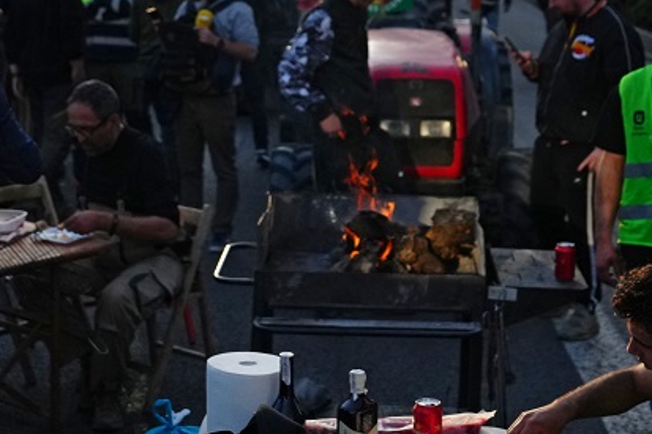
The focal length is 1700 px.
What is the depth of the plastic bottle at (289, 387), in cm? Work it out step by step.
Edges: (281, 351), (296, 423)
Real span: about 22.5 cm
Span in pixels = sqrt((296 - 281)^2 + (423 - 351)^2) = 74 px
Distance from the camera = focal length * real span / span in pixels = 1700 * 22.5 / 74 = 516.9 cm
